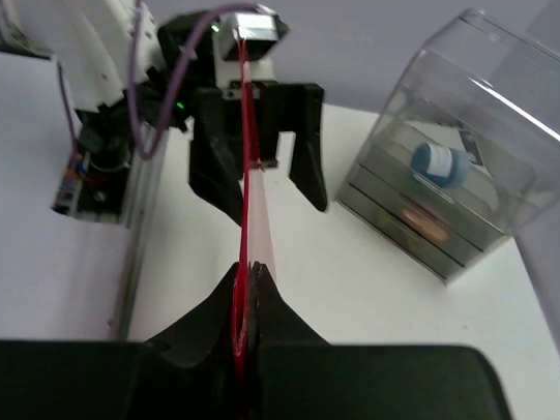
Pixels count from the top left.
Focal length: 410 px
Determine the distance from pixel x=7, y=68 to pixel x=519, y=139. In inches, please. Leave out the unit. 34.8
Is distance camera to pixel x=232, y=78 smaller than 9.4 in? No.
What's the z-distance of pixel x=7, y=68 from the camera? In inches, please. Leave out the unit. 30.3
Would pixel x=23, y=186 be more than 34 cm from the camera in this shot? Yes.
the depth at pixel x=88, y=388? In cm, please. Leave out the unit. 3.0
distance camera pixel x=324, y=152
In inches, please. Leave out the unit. 33.2
